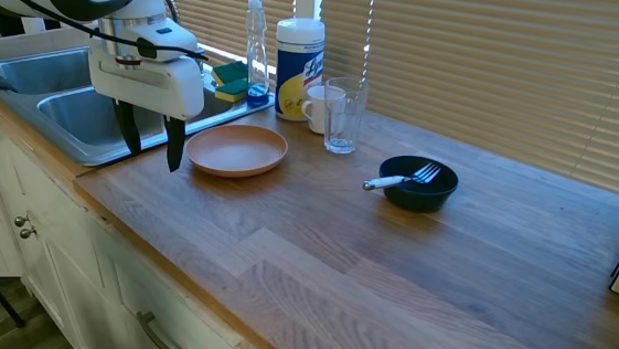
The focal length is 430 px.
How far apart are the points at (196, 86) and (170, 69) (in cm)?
4.2
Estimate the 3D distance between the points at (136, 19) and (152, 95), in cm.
9.7
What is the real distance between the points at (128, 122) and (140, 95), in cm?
7.8
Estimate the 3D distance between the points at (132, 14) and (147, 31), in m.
0.024
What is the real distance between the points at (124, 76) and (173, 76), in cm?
10.8
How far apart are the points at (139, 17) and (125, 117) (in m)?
0.172
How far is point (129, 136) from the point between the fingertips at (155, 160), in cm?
5.3
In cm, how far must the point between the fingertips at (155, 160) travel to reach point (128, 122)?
7.0
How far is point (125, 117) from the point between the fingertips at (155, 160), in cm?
7.7
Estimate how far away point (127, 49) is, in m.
0.535
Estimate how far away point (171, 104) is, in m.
0.563
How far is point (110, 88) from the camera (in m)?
0.626
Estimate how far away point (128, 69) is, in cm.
58.8
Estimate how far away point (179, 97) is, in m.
0.543
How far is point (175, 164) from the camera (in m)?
0.639
